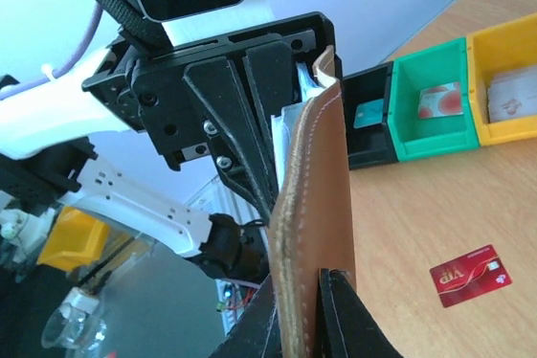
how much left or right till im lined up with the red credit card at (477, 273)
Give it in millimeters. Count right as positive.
210
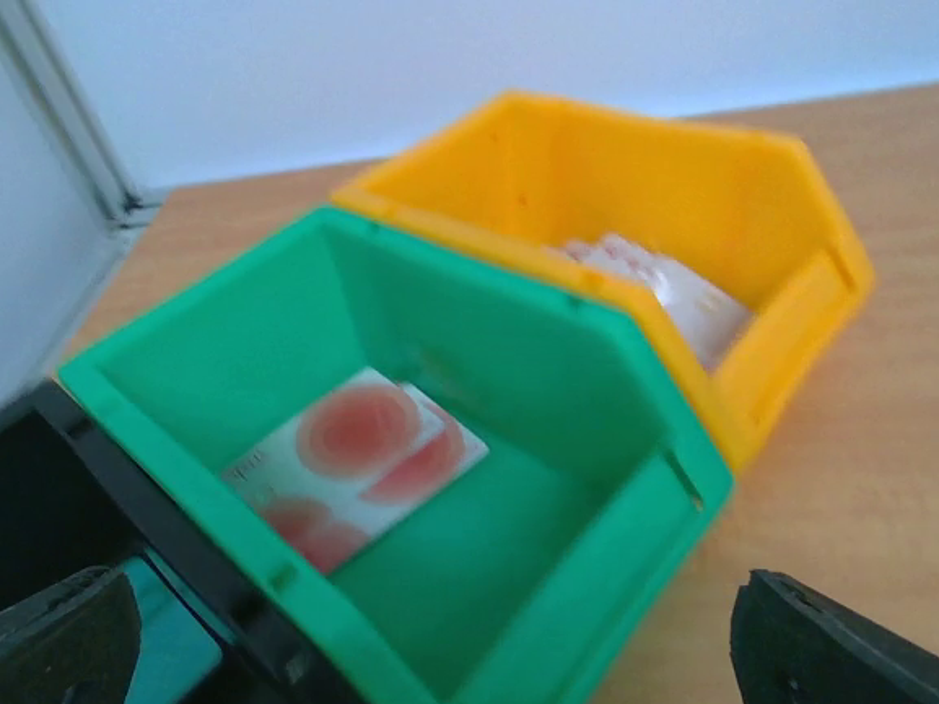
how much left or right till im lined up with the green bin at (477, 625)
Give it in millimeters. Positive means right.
13
